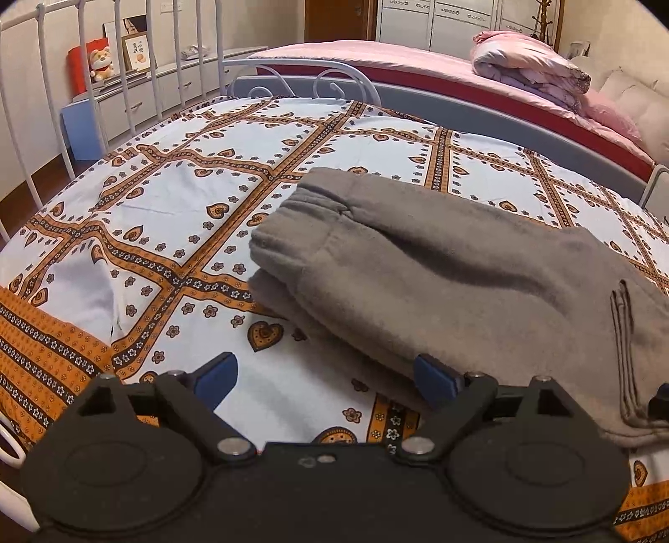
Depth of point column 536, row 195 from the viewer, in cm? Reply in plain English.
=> Along the camera's viewing axis, point column 536, row 195 is 37.3 cm out.
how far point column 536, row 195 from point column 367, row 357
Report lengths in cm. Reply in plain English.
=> Taking depth into account, point column 536, row 195 and point column 367, row 357 are 38.5 cm apart.
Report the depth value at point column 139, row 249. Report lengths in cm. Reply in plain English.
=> The camera is separated from point column 139, row 249 by 26.5 cm.
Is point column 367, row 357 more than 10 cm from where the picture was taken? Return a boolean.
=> true
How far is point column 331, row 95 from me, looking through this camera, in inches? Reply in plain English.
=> From where the picture was taken, point column 331, row 95 is about 25.0 in away.
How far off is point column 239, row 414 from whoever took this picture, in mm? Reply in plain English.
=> The distance between the lens and point column 239, row 414 is 168 mm.
